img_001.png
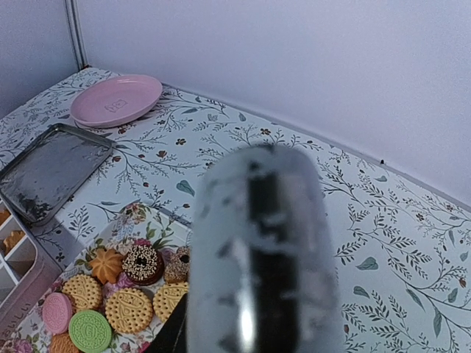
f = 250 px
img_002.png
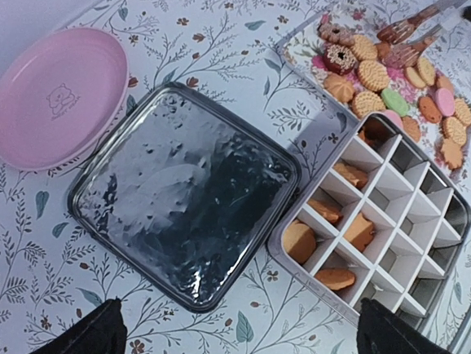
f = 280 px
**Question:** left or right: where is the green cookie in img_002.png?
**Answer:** Right.

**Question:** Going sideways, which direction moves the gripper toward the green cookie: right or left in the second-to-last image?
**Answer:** Left.

